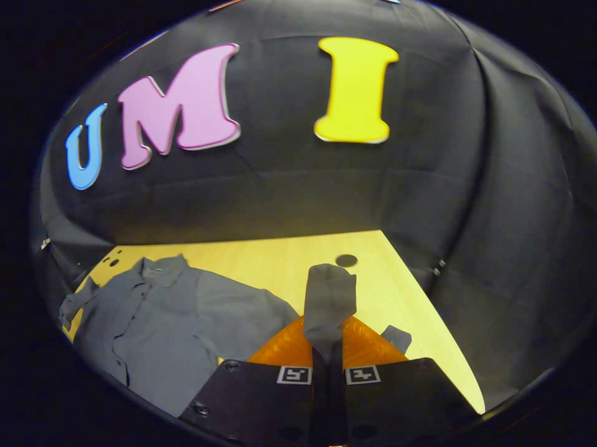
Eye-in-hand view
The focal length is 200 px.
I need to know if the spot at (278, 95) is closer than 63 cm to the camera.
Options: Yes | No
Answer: Yes
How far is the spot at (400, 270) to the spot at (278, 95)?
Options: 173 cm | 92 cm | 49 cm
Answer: 49 cm
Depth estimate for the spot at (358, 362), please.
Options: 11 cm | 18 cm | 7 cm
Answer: 7 cm
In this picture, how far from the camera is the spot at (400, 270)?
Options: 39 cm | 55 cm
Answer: 39 cm
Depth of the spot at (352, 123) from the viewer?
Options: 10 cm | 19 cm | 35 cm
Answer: 35 cm
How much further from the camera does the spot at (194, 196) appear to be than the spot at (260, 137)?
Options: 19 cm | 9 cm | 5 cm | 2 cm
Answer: 9 cm
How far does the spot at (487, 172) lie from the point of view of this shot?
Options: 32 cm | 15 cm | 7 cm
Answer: 32 cm
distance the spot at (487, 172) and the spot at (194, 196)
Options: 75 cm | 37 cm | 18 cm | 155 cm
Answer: 75 cm
